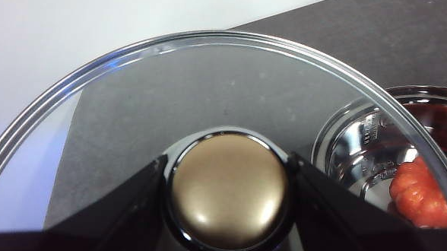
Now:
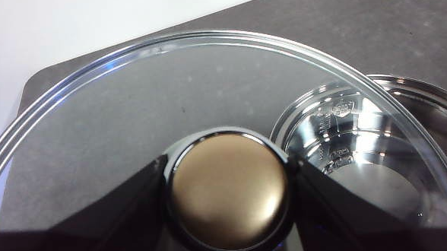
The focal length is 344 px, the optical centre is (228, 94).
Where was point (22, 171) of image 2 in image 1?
[72, 161]
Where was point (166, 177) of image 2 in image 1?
on the gripper
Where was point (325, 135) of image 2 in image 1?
[371, 146]
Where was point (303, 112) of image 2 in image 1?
[352, 120]
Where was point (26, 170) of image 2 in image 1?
[76, 160]
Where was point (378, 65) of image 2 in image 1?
[429, 77]
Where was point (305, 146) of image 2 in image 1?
[352, 154]
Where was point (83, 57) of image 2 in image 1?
hidden
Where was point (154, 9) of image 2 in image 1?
[202, 14]
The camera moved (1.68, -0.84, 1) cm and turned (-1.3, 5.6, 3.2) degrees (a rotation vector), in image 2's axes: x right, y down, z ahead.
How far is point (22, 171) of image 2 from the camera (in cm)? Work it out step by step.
Same point in image 1: (72, 161)
Lens distortion: small
Without the rotation = (72, 161) rotated by (1.3, -5.6, -3.2) degrees = (34, 166)
Parallax in x = 34 − 22 = 12 px
Pixels from centre = 34 − 228 = -194 px
Depth = (focal length × move right − pixels from centre × move ahead) / parallax = (344 × 1.68 − (-194) × 1) / 12 = (577.92 − (-194)) / 12 = 771.92 / 12 = 64.3 cm
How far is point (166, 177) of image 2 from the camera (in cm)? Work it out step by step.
Same point in image 1: it moves with the camera, so can't triangulate
Estimated depth ≈ 11.8 cm
